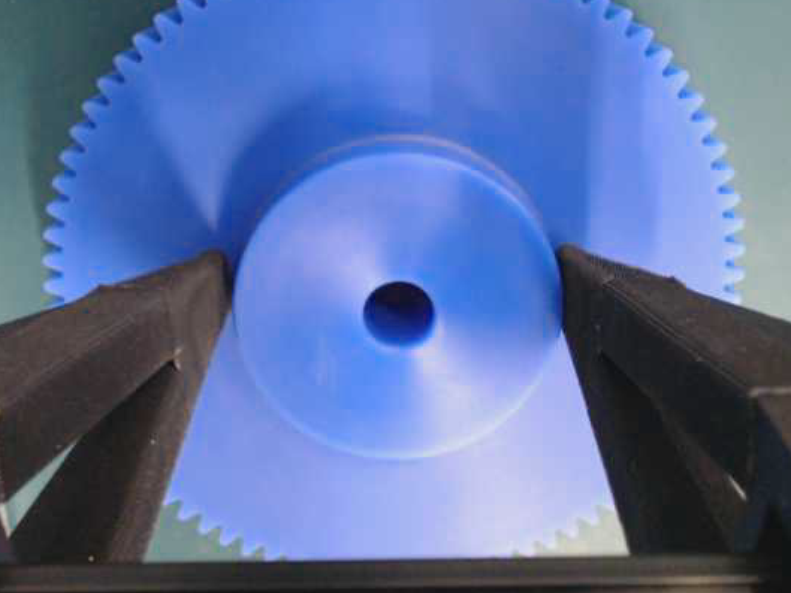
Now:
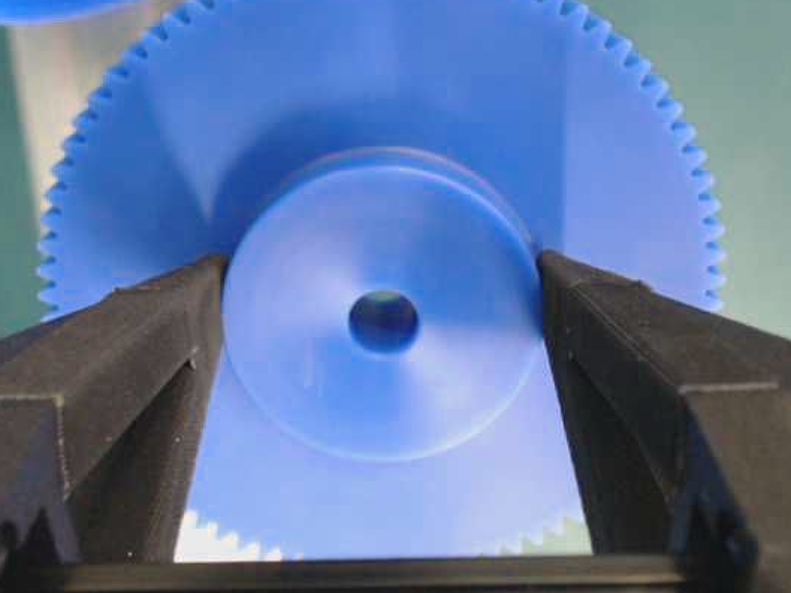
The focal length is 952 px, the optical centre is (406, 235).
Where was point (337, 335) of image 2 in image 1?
moved
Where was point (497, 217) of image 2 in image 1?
moved
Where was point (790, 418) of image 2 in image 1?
on the gripper
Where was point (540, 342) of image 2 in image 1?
moved
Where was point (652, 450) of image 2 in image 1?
on the gripper
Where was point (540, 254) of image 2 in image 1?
moved
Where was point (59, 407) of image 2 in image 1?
on the gripper
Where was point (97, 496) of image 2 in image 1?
on the gripper
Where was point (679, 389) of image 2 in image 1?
on the gripper
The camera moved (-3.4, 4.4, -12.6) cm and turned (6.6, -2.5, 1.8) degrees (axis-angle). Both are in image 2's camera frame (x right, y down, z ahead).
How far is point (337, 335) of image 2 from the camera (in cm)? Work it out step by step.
In image 1: it moved, so can't triangulate
Depth by eye ≈ 16.8 cm
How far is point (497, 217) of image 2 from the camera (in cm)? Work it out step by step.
In image 1: it moved, so can't triangulate
Depth by eye ≈ 16.1 cm
